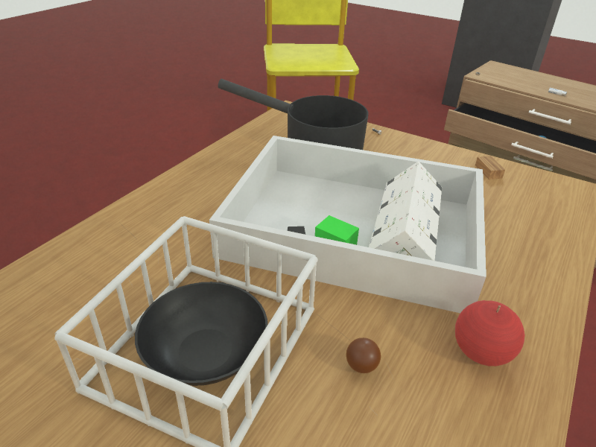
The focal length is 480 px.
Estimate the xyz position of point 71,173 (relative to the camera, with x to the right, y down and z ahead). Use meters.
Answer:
(-1.084, -0.238, 2.326)

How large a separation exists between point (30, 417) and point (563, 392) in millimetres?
626

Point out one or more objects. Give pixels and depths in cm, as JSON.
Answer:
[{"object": "box", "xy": [409, 214], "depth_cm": 71.4}, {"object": "ball", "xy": [363, 355], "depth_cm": 58.1}, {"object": "pot", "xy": [315, 115], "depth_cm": 110.8}, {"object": "block", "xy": [490, 167], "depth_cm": 99.5}]

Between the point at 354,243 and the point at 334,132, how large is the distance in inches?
11.08

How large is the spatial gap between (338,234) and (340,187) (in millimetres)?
220

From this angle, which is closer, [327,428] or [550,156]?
[327,428]

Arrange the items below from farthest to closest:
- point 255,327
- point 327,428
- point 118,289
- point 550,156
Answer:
point 550,156, point 255,327, point 118,289, point 327,428

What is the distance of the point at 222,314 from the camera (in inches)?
25.95

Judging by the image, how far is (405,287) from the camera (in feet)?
2.278

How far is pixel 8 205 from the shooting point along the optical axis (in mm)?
2102

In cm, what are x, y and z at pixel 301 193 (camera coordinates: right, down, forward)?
(0.6, -5.8, 92.8)

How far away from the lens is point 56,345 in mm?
625

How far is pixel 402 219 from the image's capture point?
714 millimetres

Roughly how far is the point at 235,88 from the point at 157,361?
65.7cm

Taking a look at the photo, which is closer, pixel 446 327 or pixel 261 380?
pixel 261 380

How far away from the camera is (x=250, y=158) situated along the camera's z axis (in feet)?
3.406

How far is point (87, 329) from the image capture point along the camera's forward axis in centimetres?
64.8

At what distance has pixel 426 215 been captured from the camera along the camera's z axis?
75.4cm
